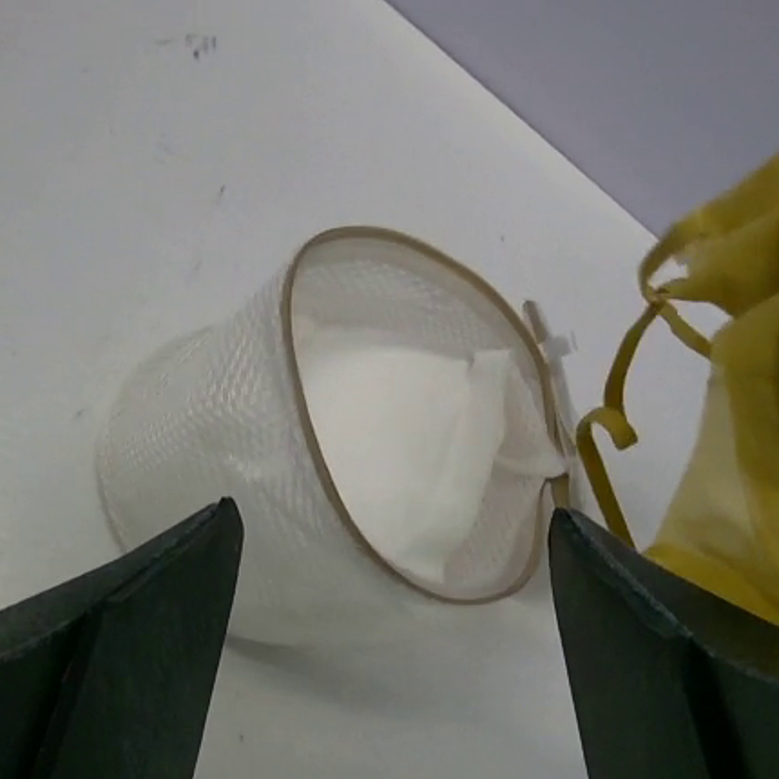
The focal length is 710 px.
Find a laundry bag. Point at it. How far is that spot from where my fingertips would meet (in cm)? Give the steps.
Where the fingertips would meet: pixel (393, 520), depth ≈ 14.9 cm
Laundry bag: pixel (370, 408), depth ≈ 32.2 cm
Ahead = object depth - fingertip depth = 32.2 - 14.9 = 17.3 cm
Right of the fingertips ≈ -1.7 cm
Down from the fingertips ≈ -3.0 cm
Straight-line distance = √(ahead² + right² + down²) = √(17.3² + (-1.7)² + (-3.0)²) = 17.6 cm
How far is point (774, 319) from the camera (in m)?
0.134
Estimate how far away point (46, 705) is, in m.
0.074
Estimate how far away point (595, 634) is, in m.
0.113
